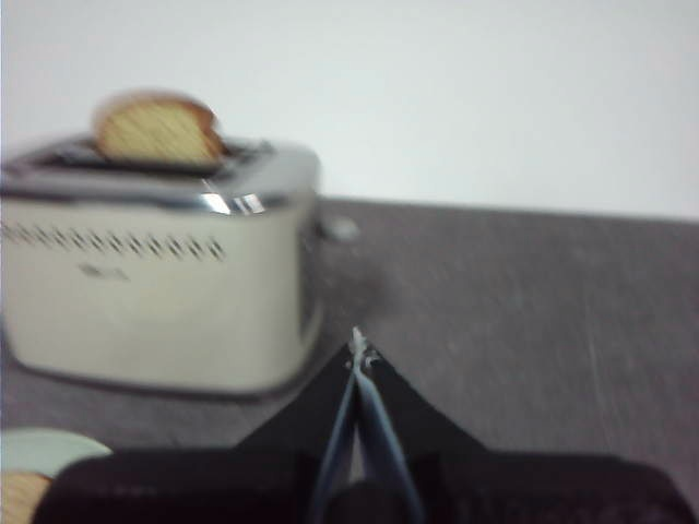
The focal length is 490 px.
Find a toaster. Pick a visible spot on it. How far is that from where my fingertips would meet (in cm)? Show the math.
Where the fingertips would meet: pixel (357, 355), depth ≈ 13.4 cm
Toaster: pixel (154, 275), depth ≈ 33.1 cm
Forward = object depth − fingertip depth = 33.1 − 13.4 = 19.7 cm
Right of the fingertips ≈ -13.6 cm
Down from the fingertips ≈ -1.6 cm
Distance = √(forward² + right² + down²) = √(19.7² + (-13.6)² + (-1.6)²) = 24.0 cm
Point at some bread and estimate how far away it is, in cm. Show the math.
Location: (139, 126)
Opposite edges: (95, 124), (213, 129)
Size in pixels = √((213 − 95)² + (129 − 124)²) = 118 px
Actual size ≈ 8.9 cm
Distance from the camera = focal length × actual size ÷ size in pixels = 490 × 8.9 ÷ 118 = 37.0 cm
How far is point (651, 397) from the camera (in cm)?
40.8
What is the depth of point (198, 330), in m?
0.352
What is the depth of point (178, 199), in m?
0.308
